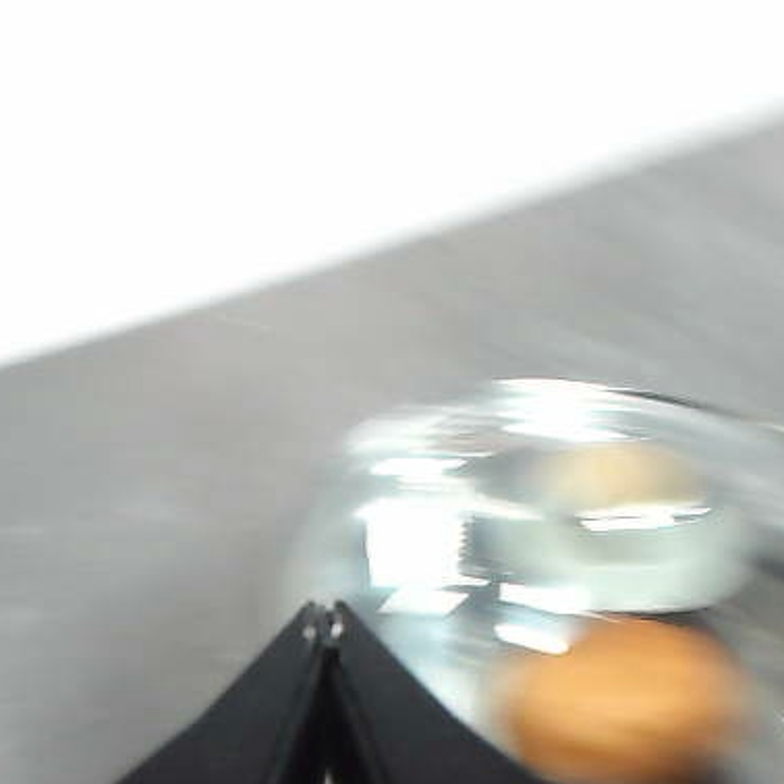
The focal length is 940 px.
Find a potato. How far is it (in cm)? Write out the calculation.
Position in the image: (625, 706)
Opposite edges: (494, 709), (745, 709)
Size in the image = 745 - 494 = 251 px
Actual size ≈ 10.2 cm
Depth = focal length · actual size / size in the image = 940 · 10.2 / 251 = 38.2 cm
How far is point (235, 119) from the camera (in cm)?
73.4
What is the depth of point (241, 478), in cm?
62.5
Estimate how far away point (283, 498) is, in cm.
60.6
